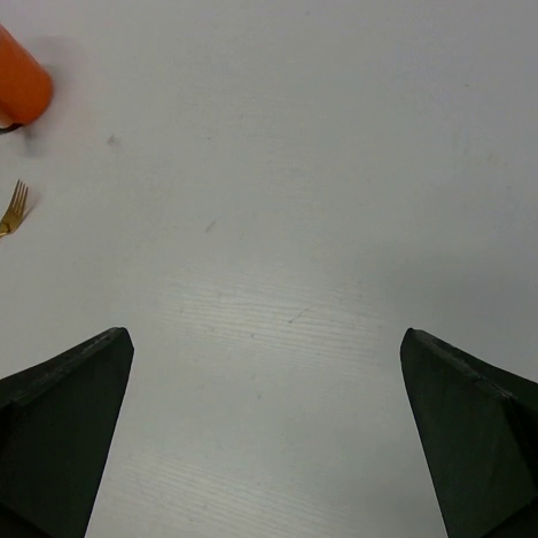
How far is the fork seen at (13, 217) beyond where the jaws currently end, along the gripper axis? 0.277 m
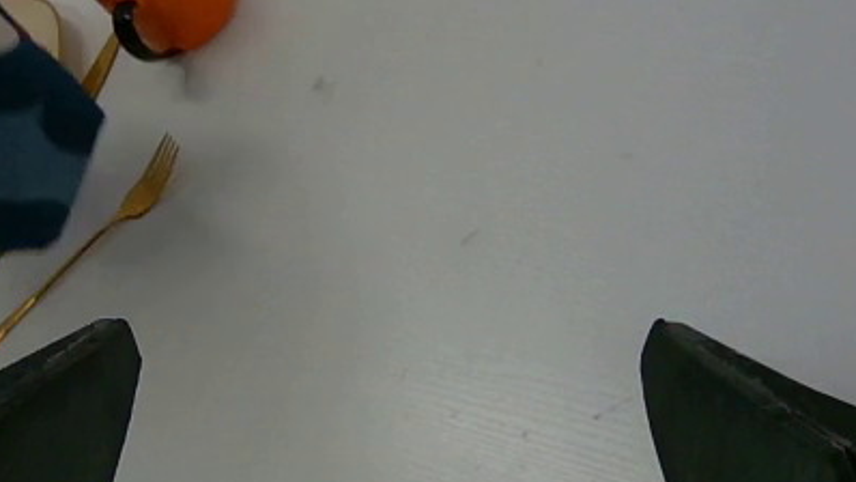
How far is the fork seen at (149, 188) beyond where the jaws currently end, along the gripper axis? 0.300 m
